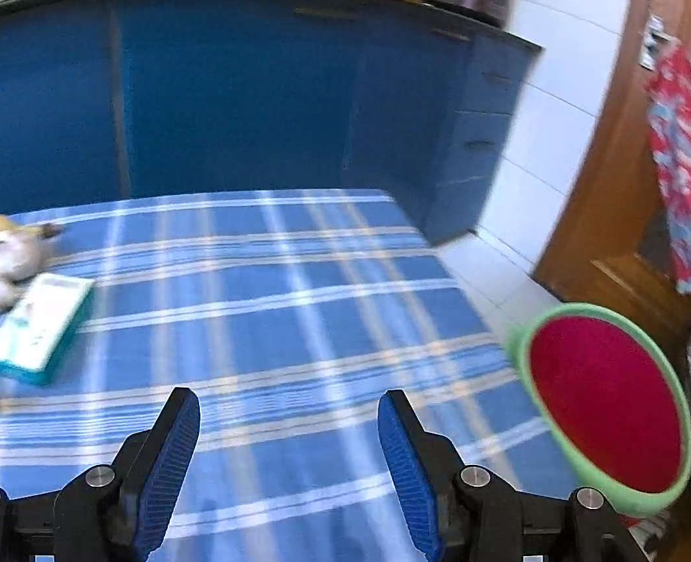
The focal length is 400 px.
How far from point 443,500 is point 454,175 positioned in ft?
4.111

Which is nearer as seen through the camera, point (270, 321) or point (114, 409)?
point (114, 409)

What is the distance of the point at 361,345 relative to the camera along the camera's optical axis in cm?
28.6

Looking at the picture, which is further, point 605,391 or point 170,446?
point 605,391

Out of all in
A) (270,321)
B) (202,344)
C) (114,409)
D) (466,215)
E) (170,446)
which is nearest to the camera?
(170,446)

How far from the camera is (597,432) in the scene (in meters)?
0.436

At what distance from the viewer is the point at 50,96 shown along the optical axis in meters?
0.404

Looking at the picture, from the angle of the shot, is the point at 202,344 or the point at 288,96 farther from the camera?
the point at 288,96

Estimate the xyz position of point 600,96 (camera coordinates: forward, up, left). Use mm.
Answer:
(1004, 579, -834)

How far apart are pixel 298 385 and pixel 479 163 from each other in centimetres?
124.2

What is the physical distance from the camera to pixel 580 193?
3.789 feet

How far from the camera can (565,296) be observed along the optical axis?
1320 mm

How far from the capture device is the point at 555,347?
1.389 feet

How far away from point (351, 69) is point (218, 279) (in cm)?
60.5

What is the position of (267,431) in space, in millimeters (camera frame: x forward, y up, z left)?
(220, -87, 44)

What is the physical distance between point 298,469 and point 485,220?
4.831 ft

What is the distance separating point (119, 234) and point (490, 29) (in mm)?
1045

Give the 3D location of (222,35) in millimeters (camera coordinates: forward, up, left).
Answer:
(525, 385, 179)

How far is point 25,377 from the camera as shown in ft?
0.637

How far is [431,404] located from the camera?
0.257 m

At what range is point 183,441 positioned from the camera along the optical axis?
0.096 metres

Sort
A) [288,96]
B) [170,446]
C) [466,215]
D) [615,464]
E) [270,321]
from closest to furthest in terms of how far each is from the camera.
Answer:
[170,446]
[270,321]
[615,464]
[288,96]
[466,215]

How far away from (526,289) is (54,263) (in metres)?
1.416
